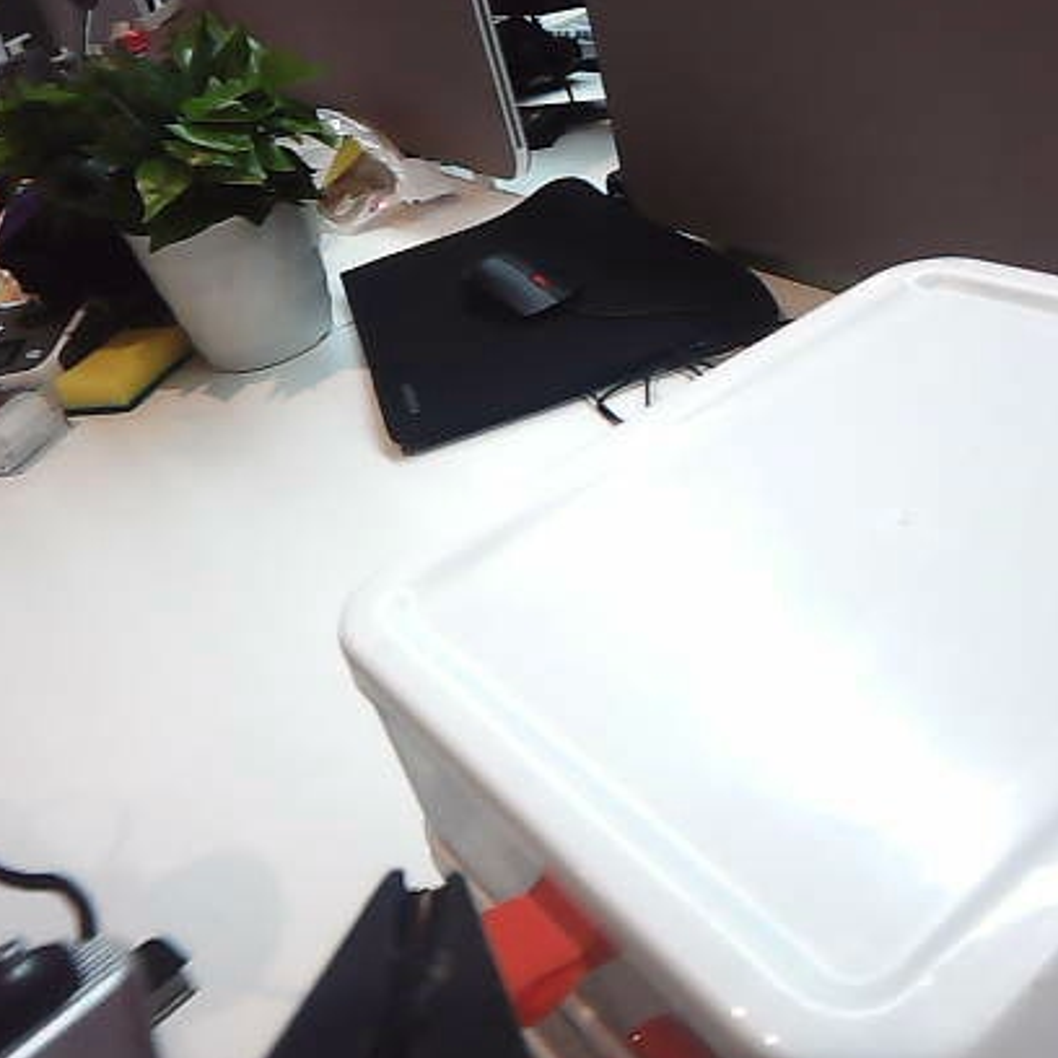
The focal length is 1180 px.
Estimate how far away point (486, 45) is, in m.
1.18
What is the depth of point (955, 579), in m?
0.18
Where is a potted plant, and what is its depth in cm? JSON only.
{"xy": [175, 149], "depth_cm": 87.1}
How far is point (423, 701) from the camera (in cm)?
18.8
